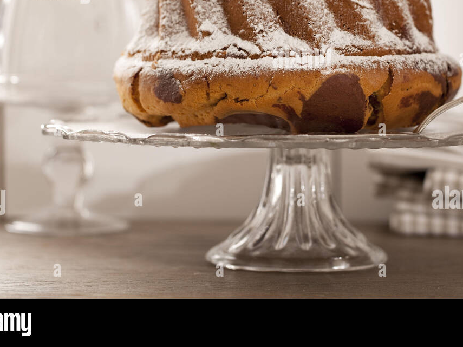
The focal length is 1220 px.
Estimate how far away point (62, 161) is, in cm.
101.0
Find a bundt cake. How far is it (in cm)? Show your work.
Pixel: (284, 39)
Endpoints: (135, 37), (458, 67)
Apparent span = √((458 − 135)² + (67 − 37)²) = 324 px
Actual span ≈ 21.1 cm
Distance = focal length × actual span ÷ apparent span = 1220 × 21.1 ÷ 324 = 79.5 cm
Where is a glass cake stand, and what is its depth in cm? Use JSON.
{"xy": [299, 182], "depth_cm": 84.7}
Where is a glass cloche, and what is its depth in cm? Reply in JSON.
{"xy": [63, 57], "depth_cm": 100.2}
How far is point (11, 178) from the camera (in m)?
1.120
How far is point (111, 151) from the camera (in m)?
1.116
